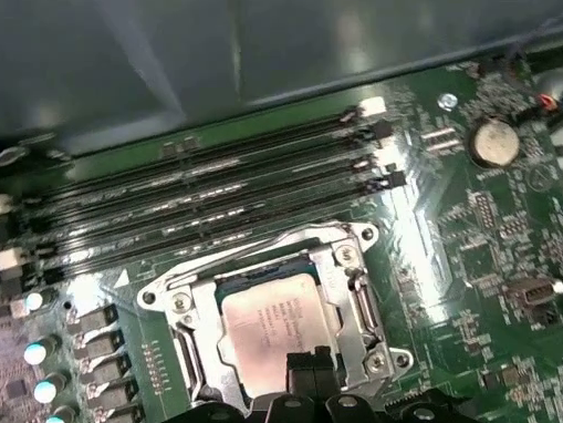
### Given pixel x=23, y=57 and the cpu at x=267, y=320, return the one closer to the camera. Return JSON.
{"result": "pixel x=23, y=57"}

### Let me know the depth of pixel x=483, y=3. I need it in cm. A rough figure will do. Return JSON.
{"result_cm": 14}

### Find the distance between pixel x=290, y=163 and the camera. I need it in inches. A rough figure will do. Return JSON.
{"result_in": 7}

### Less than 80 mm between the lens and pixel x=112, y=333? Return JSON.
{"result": false}

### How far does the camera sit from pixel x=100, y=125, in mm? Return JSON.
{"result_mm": 163}

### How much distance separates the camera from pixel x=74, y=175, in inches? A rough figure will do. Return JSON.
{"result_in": 7}

